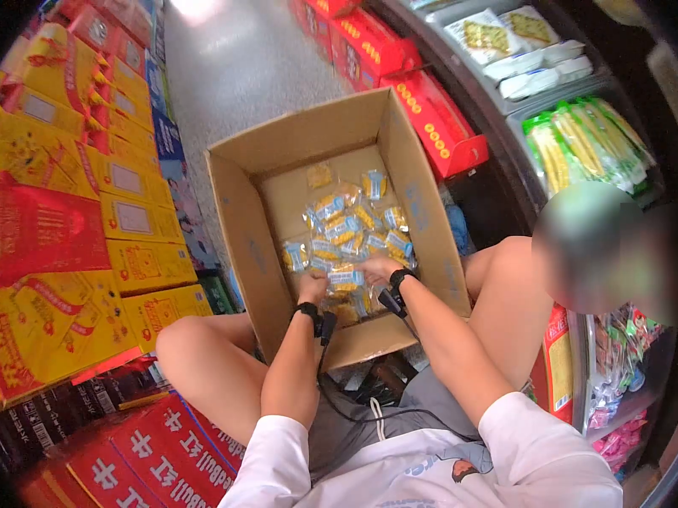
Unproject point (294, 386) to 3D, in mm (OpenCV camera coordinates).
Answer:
(-62, 181, 322)

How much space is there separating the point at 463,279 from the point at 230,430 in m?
0.49

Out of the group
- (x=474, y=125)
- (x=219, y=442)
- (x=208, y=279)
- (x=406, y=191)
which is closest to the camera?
(x=219, y=442)

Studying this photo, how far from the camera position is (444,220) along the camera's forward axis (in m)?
0.48

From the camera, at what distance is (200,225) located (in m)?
0.79

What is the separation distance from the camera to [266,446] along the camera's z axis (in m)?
0.22

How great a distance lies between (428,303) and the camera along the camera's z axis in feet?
1.29

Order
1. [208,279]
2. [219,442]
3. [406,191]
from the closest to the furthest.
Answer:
1. [219,442]
2. [406,191]
3. [208,279]

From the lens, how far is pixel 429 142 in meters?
0.52

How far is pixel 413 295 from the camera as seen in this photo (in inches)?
17.03

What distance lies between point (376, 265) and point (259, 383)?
35.1 centimetres

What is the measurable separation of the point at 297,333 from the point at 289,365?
2.89 inches

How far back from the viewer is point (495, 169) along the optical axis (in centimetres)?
51.6

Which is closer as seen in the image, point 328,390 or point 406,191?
point 328,390

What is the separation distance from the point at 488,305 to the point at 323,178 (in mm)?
615

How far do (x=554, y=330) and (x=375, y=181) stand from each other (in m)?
0.64

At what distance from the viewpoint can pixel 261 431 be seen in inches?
10.04

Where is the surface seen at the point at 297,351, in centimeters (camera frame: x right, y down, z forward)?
(-6.4, 14.7, 37.1)

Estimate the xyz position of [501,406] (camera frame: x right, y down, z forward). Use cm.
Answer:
(17.3, 16.0, 20.0)

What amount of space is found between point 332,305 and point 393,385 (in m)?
0.31

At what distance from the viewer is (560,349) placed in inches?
14.11
